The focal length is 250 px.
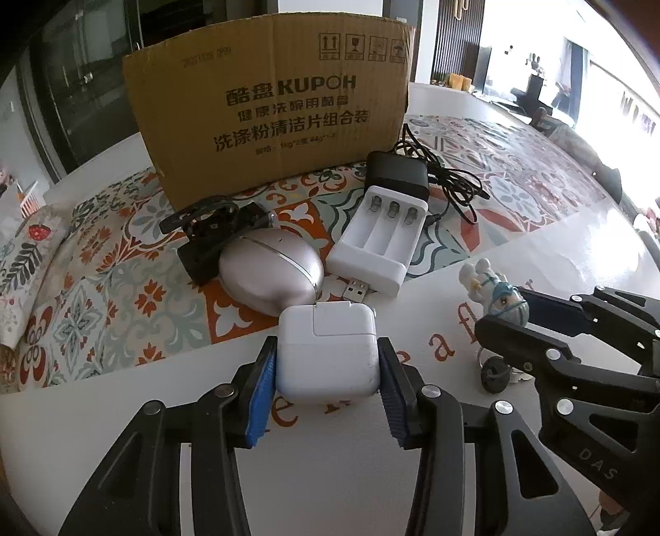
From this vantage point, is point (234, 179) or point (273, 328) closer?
point (273, 328)

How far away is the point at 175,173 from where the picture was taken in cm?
15.8

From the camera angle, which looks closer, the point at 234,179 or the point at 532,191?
the point at 234,179

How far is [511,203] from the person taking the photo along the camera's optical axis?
212 mm

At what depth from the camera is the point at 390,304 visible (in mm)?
146

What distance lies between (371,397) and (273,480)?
0.215 ft

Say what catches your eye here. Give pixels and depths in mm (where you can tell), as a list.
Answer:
- silver egg-shaped case (270, 276): 126 mm
- table (124, 412)
- white charger block (328, 351): 102 mm
- white battery charger (382, 239): 160 mm
- black adapter (398, 173): 180 mm
- upright cardboard box (272, 111): 155 mm

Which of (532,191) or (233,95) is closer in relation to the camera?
(233,95)

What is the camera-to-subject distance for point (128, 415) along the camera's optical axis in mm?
101

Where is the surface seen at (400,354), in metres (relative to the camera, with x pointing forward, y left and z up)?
(0.129, -0.039, -0.040)

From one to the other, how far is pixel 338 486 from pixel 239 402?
2.69 inches

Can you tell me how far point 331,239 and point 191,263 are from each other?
95mm

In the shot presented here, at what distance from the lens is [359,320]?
10.9 cm

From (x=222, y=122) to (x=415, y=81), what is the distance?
10.063ft

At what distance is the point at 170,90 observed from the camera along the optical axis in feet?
0.346

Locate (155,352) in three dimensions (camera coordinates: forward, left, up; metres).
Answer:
(0.126, 0.106, -0.044)

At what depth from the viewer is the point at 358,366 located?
9.8cm

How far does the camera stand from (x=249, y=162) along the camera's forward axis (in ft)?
0.602
